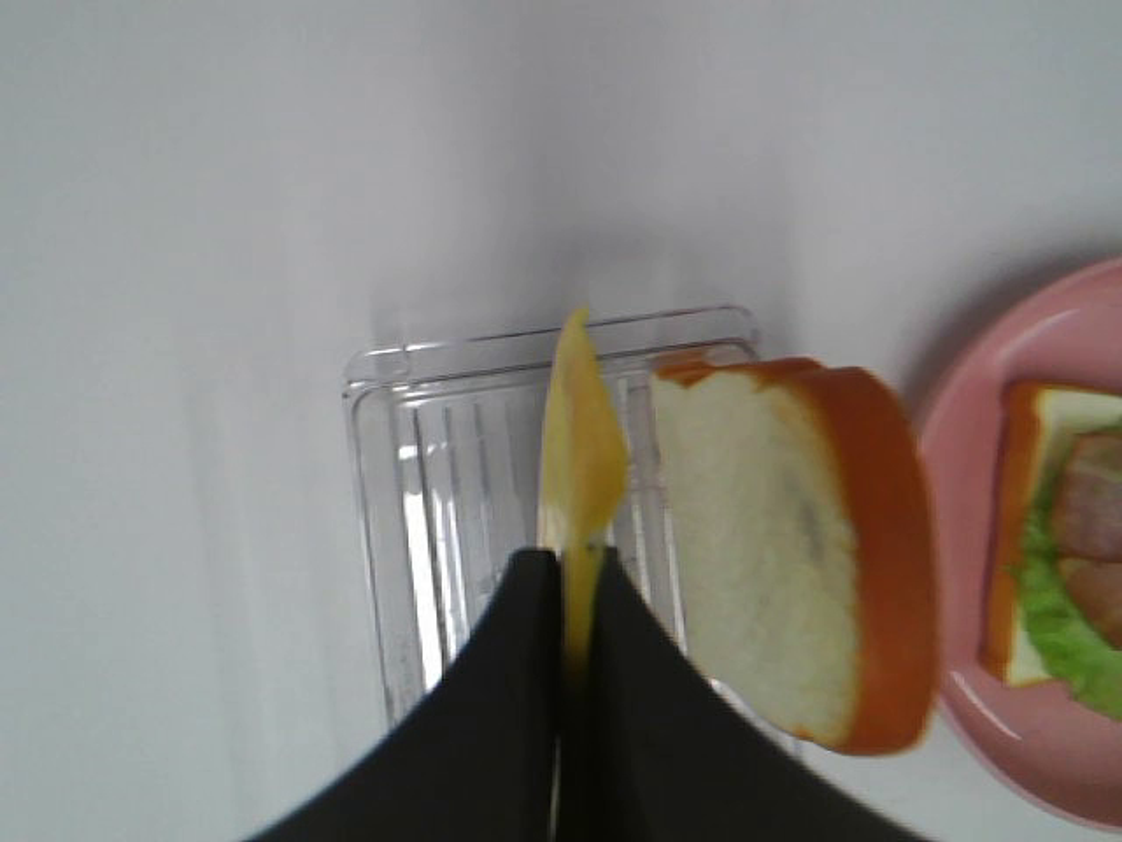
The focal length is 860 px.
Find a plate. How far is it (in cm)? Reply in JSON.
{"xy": [1049, 746], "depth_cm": 33.2}
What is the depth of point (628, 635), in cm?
9.2
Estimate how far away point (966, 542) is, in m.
0.331
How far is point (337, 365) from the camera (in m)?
0.315
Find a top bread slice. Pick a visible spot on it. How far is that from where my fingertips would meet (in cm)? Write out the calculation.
Where the fingertips would meet: at (557, 609), depth ≈ 12.1 cm
Top bread slice: at (793, 474), depth ≈ 21.1 cm
Forward = object depth - fingertip depth = 21.1 - 12.1 = 9.0 cm
Right of the fingertips ≈ 5.7 cm
Down from the fingertips ≈ -0.9 cm
Total distance = sqrt(forward^2 + right^2 + down^2) = sqrt(9.0^2 + 5.7^2 + (-0.9)^2) = 10.7 cm
